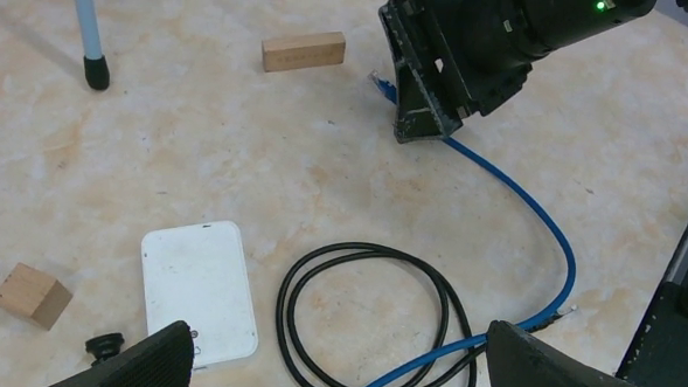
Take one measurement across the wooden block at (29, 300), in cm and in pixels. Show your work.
Real size ~ 3.3 cm
Edge pixels: (18, 317), (49, 273)
Size in pixels = sqrt((49 - 18)**2 + (317 - 273)**2) = 54 px
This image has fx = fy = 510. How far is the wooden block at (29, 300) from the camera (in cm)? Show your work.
Depth = focal length * real size / size in pixels = 510 * 3.3 / 54 = 31.2 cm
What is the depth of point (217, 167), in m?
0.413
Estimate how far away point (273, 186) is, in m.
0.411
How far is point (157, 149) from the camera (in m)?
0.415
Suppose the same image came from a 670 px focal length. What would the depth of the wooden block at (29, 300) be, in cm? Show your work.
Depth = focal length * real size / size in pixels = 670 * 3.3 / 54 = 40.9 cm
